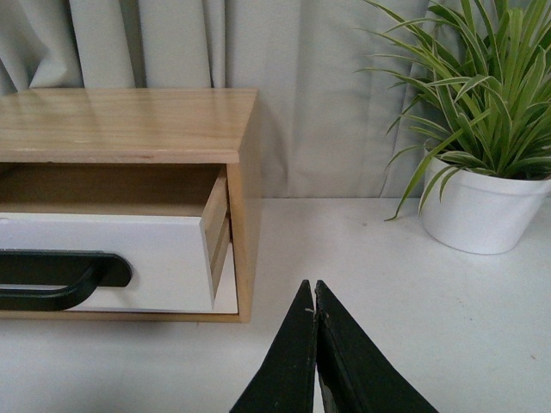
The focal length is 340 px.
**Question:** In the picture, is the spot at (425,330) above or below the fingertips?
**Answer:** The spot at (425,330) appears below the fingertips in the picture.

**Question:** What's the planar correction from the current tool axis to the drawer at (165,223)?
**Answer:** Move 3 in left and 2 in down.

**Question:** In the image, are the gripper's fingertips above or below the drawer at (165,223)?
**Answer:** The gripper's fingertips appear below the drawer at (165,223) in the image.

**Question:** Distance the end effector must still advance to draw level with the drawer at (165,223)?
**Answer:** Close to 4 in.

